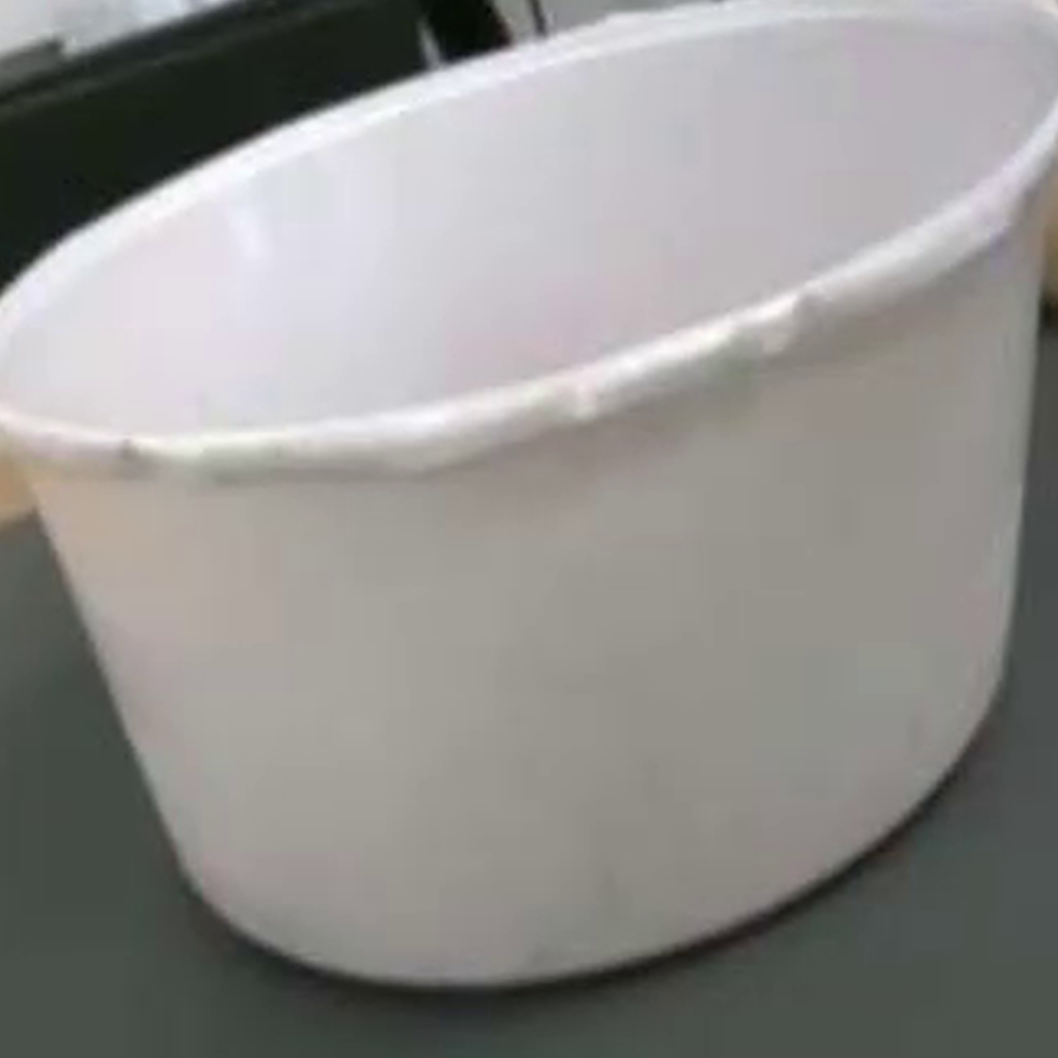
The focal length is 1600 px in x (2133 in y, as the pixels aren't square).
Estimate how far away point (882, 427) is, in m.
0.248
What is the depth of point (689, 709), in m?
0.256
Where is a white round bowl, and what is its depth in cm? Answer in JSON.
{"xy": [571, 476], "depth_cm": 23.3}
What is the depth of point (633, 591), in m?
0.244
